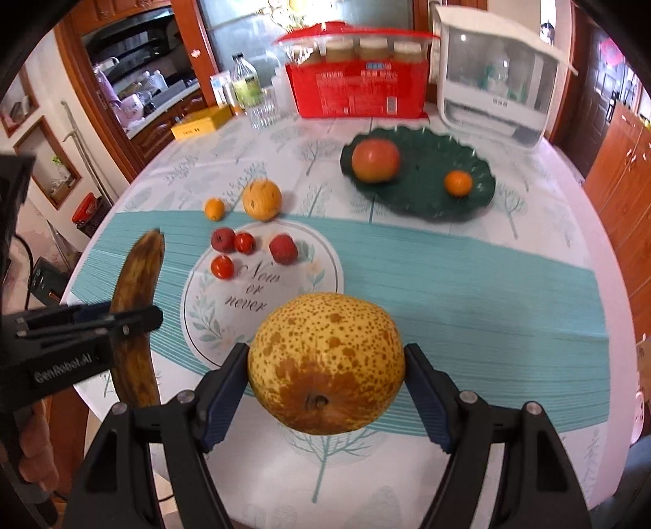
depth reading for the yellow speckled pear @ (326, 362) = 8.3 centimeters
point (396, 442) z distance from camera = 17.4 centimeters
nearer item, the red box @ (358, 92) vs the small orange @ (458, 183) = the small orange
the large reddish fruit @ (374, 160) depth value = 28.6 centimeters
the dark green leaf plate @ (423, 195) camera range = 30.3 centimeters
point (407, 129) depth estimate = 37.3 centimeters
